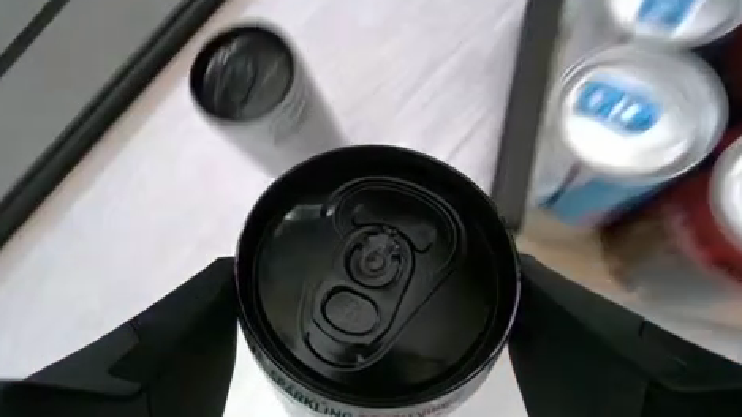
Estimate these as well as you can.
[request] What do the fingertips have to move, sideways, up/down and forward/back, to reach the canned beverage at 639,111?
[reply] 101 millimetres right, then 21 millimetres up, then 75 millimetres forward.
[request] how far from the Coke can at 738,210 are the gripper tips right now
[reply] 144 millimetres.
